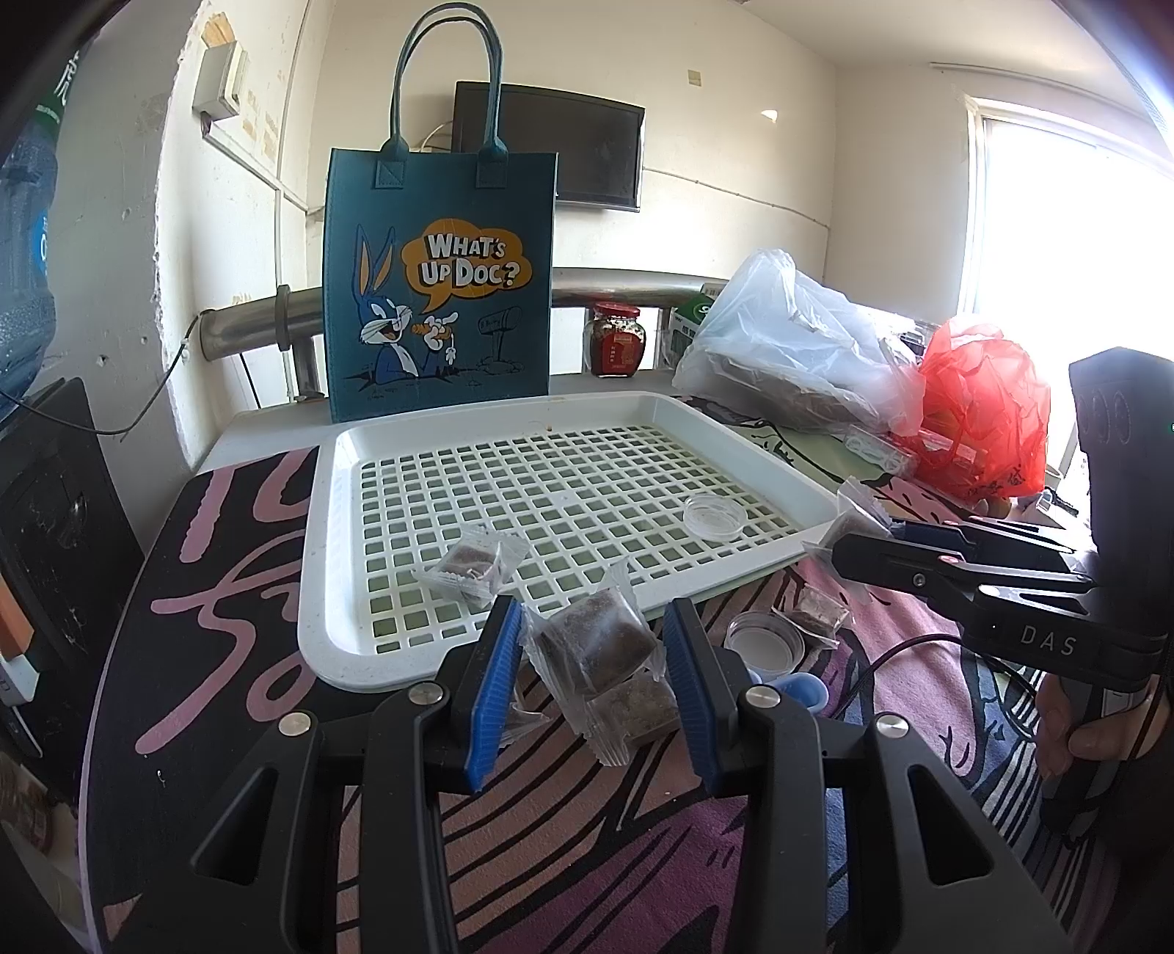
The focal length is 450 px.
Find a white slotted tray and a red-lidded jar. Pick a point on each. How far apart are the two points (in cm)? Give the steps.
White slotted tray: at (593, 478), depth ≈ 32.3 cm
Red-lidded jar: at (613, 336), depth ≈ 57.9 cm
Difference across the image ≈ 20.1 cm
Depth difference = 57.9 − 32.3 = 25.6 cm
Total distance = √(difference across the image² + depth difference²) = √(20.1² + 25.6²) = 32.5 cm
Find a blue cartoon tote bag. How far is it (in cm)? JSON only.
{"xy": [438, 243], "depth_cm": 40.6}
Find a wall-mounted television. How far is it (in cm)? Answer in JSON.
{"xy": [596, 137], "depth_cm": 128.9}
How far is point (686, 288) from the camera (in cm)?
64.5
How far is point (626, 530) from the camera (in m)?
0.269
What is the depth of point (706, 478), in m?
0.336
